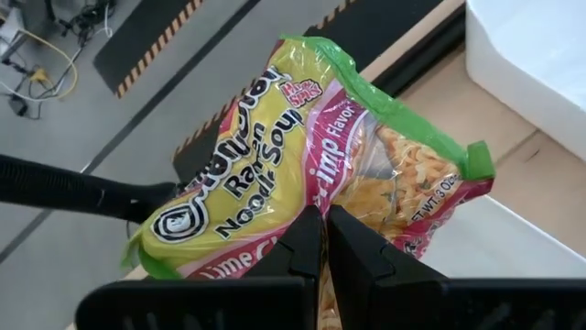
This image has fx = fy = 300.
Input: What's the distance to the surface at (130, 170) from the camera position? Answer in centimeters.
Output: About 155.3 centimeters.
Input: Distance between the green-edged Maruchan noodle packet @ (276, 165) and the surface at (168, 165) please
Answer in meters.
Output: About 1.481 meters.
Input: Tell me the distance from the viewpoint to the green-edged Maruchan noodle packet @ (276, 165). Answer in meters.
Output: About 0.112 meters.
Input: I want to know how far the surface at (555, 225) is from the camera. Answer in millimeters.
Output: About 206 millimeters.
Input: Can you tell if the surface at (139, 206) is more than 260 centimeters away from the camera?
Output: No.
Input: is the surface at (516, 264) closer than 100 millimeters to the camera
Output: No.
